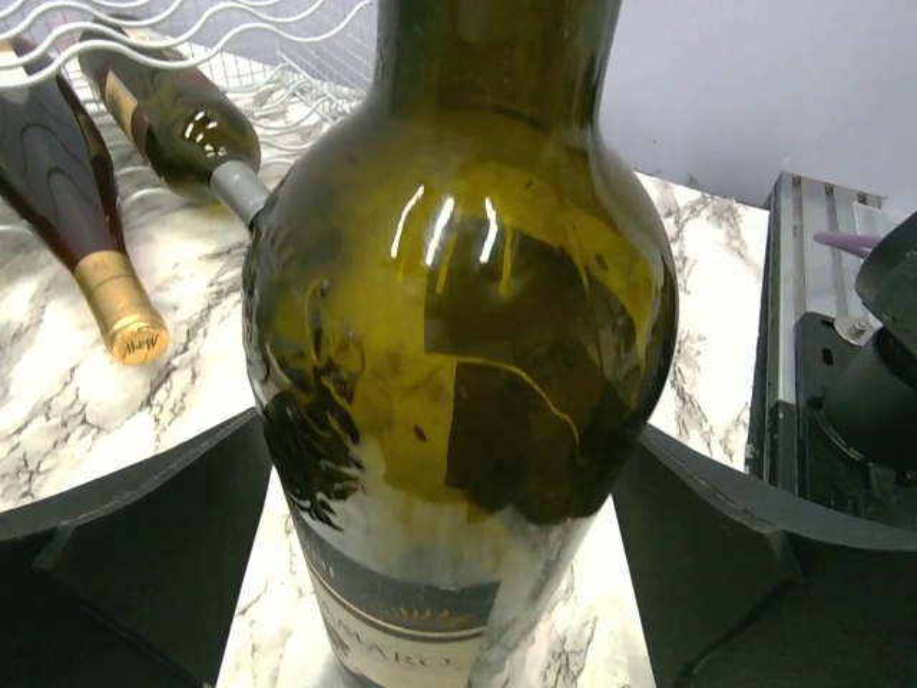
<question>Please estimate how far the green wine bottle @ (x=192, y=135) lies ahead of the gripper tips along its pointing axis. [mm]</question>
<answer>Measured along the approach axis, the fingertips are short of the green wine bottle @ (x=192, y=135) by 259 mm.</answer>
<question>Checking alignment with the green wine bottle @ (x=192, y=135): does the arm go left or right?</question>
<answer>From the hand's current position, the green wine bottle @ (x=192, y=135) is to the left.</answer>
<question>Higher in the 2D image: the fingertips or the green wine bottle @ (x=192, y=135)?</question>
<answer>In the 2D image, the green wine bottle @ (x=192, y=135) appears higher than the fingertips.</answer>
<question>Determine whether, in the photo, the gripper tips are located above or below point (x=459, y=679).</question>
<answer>In the photo, the gripper tips are above point (x=459, y=679).</answer>
